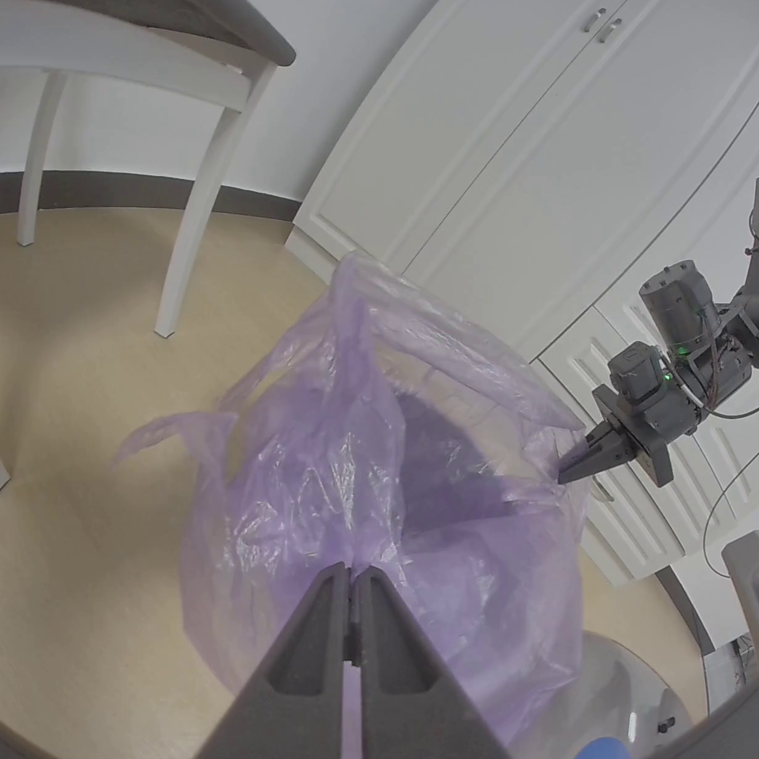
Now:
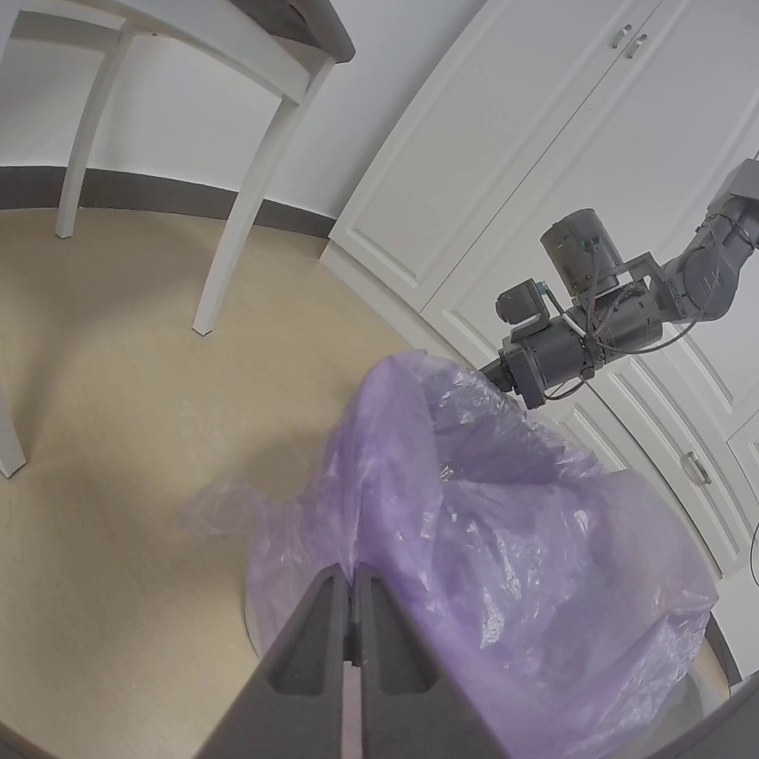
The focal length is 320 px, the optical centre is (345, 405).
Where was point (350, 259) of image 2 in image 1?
[315, 245]
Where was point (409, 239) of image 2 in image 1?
[371, 224]
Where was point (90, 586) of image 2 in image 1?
[79, 585]
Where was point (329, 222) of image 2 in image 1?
[294, 205]
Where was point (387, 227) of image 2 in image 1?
[349, 212]
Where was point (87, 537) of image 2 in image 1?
[72, 541]
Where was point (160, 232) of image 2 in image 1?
[121, 229]
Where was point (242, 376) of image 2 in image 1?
[205, 375]
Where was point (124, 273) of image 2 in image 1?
[86, 278]
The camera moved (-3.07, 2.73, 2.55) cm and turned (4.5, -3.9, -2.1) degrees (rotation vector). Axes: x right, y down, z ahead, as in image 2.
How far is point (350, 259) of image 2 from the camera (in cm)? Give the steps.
Same point in image 1: (315, 245)
Lens distortion: too large to triangulate
Depth ≈ 93.1 cm
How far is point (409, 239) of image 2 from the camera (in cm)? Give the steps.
Same point in image 1: (371, 224)
Lens distortion: too large to triangulate
Depth ≈ 80.3 cm
